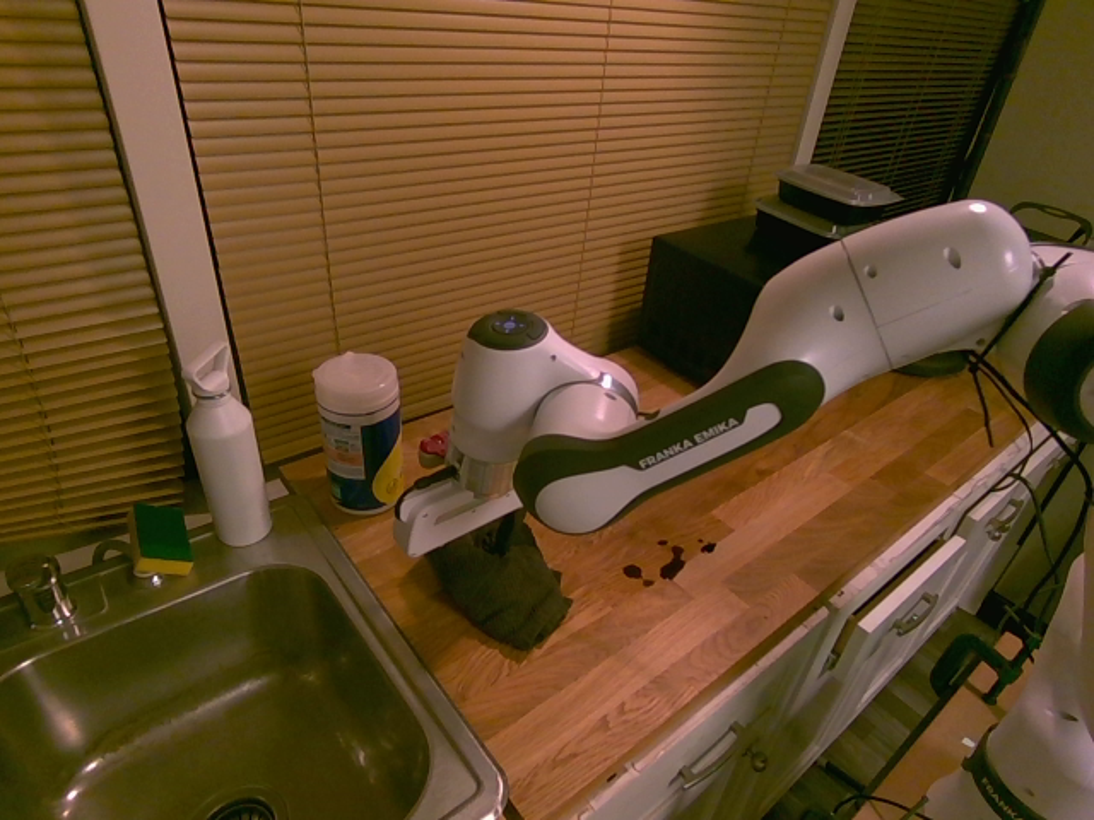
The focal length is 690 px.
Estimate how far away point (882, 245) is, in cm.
49.6
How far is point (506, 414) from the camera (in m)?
0.620
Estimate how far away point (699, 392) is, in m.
0.525
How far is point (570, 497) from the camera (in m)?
0.549
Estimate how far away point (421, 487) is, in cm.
66.5
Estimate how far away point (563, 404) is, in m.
0.601
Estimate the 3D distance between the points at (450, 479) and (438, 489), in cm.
1.6
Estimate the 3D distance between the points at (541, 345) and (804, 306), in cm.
21.6
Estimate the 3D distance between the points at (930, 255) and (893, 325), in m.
0.053
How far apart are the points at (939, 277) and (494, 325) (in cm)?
34.7
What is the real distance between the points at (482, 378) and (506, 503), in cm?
20.3
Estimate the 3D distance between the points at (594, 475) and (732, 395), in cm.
12.3
